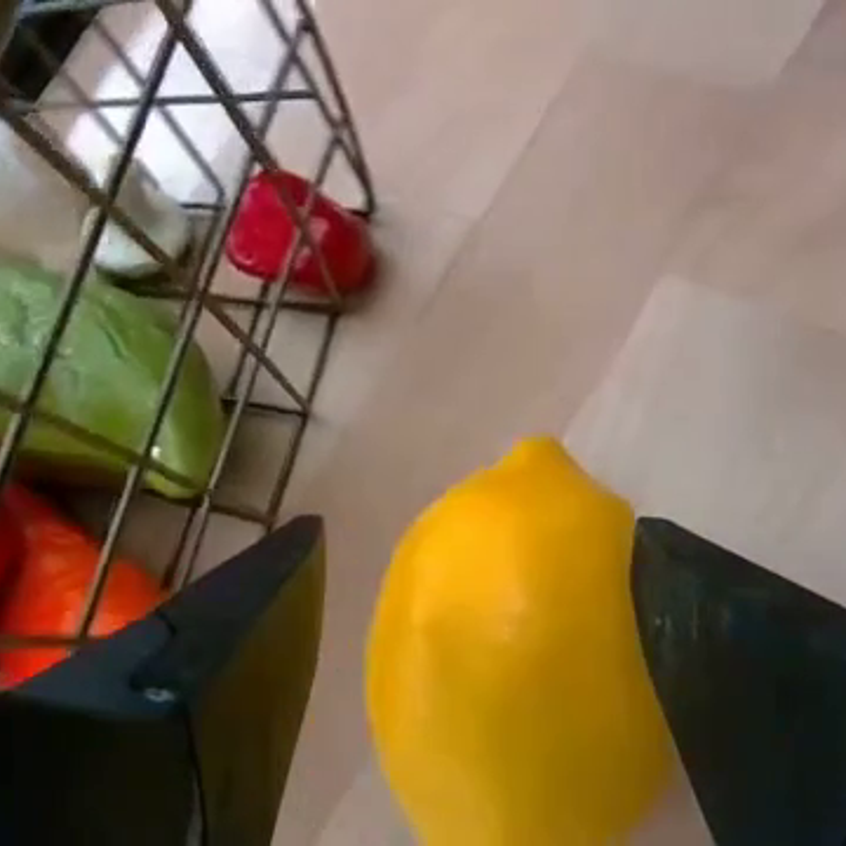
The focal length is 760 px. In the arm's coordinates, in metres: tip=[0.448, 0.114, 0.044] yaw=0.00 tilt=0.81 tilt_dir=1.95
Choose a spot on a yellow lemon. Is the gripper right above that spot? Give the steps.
Yellow lemon: pixel (522, 635)
Going straight down, the gripper lands at: (467, 563)
Error right in the picture ≈ 0.007 m
Error up in the picture ≈ -0.011 m
Picture right, in the arm's axes = (cos(yaw), sin(yaw)) = (cos(0.00), sin(0.00)) = (1.000, 0.000)
Picture up, in the arm's axes = (-sin(yaw), cos(yaw)) = (0.000, 1.000)
Move = error right × picture right + error up × picture up = 0.007 × (1.000, 0.000) + (-0.011) × (0.000, 1.000) = (0.007, -0.011) m
New position = tip + move = (0.448, 0.114) + (0.007, -0.011) = (0.455, 0.103) m
Length of the move = √(0.007² + (-0.011)²) = 0.013 m
Lined up (within 0.02 m)? 0.013 < 0.02, so yes
